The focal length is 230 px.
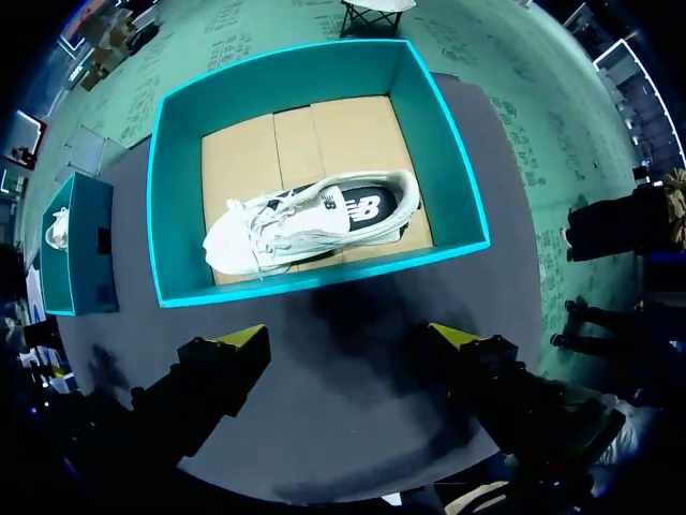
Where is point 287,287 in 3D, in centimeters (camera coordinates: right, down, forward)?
(-5.3, 3.5, 19.3)

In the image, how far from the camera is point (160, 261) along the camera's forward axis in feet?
0.63

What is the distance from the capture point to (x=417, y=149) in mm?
307

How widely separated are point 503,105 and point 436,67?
2.024ft

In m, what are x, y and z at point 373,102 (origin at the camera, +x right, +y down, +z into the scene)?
(0.045, -0.255, 0.342)

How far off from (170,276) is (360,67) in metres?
0.39

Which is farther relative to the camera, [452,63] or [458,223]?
[452,63]

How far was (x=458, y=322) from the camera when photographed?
33.9 centimetres

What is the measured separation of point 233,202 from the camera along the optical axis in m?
0.25

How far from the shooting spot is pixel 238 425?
30.6 centimetres

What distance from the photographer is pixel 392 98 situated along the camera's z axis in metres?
0.33

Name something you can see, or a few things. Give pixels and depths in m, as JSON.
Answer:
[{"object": "shoe", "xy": [311, 220], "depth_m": 0.243}]

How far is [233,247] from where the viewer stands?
25.5 cm

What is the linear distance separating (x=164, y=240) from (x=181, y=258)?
0.128 feet

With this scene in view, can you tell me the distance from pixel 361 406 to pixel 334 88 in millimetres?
535

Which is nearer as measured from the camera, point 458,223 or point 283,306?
point 458,223

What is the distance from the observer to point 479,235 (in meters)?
0.21

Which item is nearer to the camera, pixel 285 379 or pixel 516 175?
pixel 285 379
